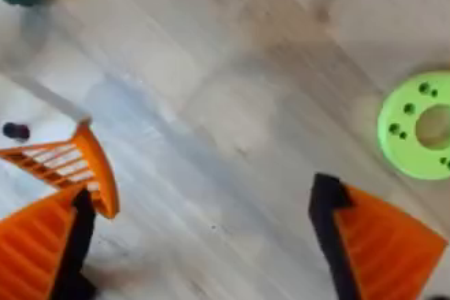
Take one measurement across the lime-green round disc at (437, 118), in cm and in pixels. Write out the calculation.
Physical span ≈ 8.8 cm
Opposite edges: (437, 71), (437, 178)
Span in the image = 178 − 71 = 107 px
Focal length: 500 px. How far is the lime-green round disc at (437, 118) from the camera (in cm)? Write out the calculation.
Distance from the camera = focal length × physical span ÷ span in the image = 500 × 8.8 ÷ 107 = 41.1 cm
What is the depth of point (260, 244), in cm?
46.8
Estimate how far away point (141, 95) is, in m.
0.452
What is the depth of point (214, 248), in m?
0.475
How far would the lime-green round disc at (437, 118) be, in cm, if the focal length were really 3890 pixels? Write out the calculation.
Distance from the camera = focal length × physical span ÷ span in the image = 3890 × 8.8 ÷ 107 = 319.9 cm
